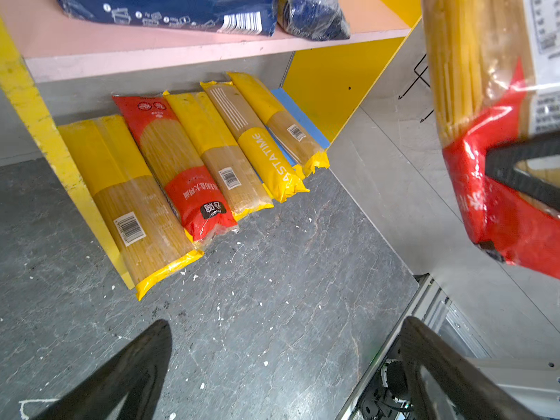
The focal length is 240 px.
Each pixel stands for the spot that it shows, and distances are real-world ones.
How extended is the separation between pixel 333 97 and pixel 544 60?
0.456m

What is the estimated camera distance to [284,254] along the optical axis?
1.867ft

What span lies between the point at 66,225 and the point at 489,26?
0.607 meters

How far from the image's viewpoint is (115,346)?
0.393 meters

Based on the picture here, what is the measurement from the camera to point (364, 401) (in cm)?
47.6

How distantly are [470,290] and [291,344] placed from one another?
1.717 ft

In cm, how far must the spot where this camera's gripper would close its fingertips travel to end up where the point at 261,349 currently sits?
41.9

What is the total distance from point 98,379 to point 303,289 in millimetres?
507

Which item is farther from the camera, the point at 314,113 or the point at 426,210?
the point at 426,210

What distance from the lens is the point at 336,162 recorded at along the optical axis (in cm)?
80.4

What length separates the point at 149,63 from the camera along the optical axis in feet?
0.482

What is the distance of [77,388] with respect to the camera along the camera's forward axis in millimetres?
65

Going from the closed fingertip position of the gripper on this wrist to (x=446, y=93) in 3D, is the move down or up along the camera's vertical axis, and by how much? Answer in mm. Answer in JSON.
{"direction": "up", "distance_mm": 114}

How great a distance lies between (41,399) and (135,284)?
0.221m

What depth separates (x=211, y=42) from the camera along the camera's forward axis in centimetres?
16.4

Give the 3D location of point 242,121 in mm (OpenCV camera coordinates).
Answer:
(-73, -165, 462)

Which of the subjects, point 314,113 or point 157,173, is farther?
point 314,113

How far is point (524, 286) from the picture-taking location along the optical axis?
54.0cm

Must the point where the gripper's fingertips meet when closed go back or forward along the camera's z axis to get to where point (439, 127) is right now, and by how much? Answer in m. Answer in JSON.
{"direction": "forward", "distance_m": 0.055}

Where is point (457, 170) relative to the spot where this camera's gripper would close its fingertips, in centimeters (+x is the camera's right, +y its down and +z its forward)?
(11.4, -7.0, 5.2)

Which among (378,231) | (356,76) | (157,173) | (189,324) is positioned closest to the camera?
(157,173)

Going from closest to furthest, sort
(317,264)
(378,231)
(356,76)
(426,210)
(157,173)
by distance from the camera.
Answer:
(157,173) → (356,76) → (317,264) → (426,210) → (378,231)

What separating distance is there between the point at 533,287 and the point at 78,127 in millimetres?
937

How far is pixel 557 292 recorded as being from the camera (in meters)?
0.500

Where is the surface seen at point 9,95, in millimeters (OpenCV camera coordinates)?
(-132, -53, 117)

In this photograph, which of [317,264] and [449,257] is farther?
[449,257]

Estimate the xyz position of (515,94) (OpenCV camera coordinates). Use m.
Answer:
(0.133, -0.061, 0.126)
